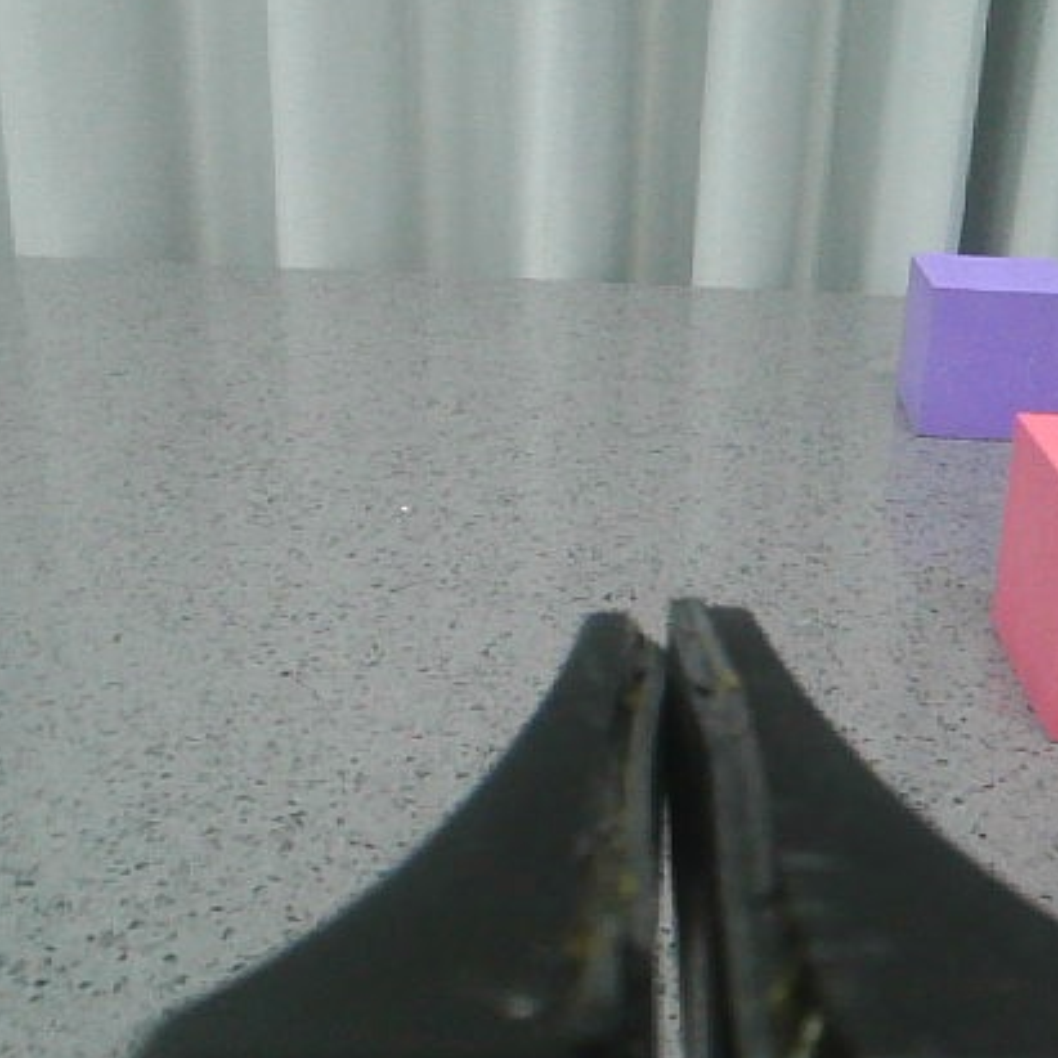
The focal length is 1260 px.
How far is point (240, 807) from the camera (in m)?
0.262
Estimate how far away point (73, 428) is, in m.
0.460
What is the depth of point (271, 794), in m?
0.266
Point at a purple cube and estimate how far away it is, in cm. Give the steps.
Pixel: (1000, 328)
Opposite edges: (994, 435), (1002, 258)
Span in the image = sqrt((1002 - 994)^2 + (435 - 258)^2) = 177 px
Real span: about 7.1 cm
Distance = focal length * real span / span in the image = 1260 * 7.1 / 177 = 50.5 cm
